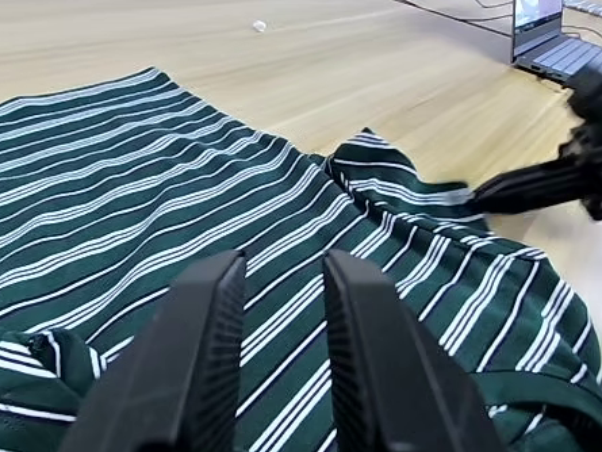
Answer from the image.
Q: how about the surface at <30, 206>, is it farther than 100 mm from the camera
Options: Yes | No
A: Yes
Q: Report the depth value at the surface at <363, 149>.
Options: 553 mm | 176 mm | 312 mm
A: 312 mm
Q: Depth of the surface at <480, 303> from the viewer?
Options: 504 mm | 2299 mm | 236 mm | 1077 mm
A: 236 mm
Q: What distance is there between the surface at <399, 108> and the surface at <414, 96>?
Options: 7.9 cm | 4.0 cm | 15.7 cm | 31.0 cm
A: 4.0 cm
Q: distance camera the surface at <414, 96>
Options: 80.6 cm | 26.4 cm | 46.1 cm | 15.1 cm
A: 46.1 cm
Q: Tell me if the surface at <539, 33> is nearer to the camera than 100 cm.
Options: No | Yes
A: Yes
